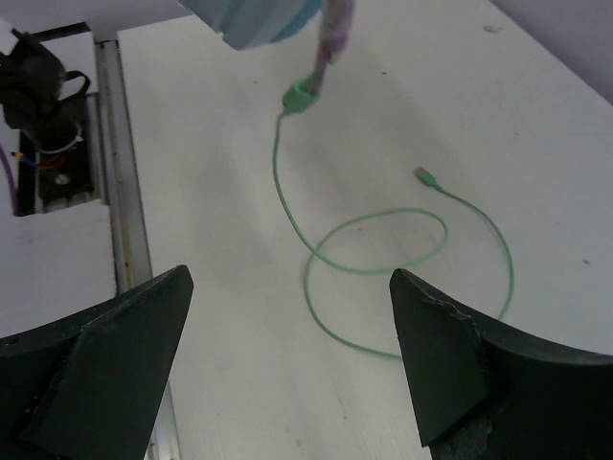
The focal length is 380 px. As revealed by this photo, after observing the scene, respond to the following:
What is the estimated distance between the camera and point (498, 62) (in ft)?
2.038

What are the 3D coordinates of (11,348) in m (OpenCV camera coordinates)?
(-0.055, 0.021, 0.069)

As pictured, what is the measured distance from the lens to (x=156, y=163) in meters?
0.534

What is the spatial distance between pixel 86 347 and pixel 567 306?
0.465 metres

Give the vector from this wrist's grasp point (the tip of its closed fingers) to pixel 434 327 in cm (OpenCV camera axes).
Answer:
(4.1, 0.9, -4.7)

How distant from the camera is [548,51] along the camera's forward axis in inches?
24.92

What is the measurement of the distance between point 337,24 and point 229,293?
303mm

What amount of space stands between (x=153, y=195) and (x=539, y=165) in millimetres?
525

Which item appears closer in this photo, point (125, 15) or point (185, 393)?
point (185, 393)

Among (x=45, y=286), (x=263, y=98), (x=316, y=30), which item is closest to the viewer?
(x=45, y=286)

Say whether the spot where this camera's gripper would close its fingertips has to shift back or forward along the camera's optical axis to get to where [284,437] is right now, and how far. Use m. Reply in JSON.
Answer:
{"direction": "forward", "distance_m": 0.198}

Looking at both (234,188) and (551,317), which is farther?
(234,188)

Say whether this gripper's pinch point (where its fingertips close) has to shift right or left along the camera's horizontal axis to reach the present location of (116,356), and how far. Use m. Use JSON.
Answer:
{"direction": "left", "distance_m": 0.040}

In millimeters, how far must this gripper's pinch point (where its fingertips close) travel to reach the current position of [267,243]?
311

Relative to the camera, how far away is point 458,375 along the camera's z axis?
0.087 m

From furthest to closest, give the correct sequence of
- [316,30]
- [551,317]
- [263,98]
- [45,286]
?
[316,30] → [263,98] → [45,286] → [551,317]

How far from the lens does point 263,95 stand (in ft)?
1.976

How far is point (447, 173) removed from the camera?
0.503 m

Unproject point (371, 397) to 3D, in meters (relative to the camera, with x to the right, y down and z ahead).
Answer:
(0.063, 0.157, 0.364)

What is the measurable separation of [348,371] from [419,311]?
0.284 metres

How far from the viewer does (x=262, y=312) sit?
41.3 cm

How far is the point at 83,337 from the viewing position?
0.079m

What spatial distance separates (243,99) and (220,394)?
44.0cm

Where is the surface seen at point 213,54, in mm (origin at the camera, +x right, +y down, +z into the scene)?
(-168, -325, 667)

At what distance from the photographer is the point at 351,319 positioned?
40.5 cm

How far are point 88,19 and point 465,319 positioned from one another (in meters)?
0.884

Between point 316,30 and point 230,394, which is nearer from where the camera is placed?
point 230,394
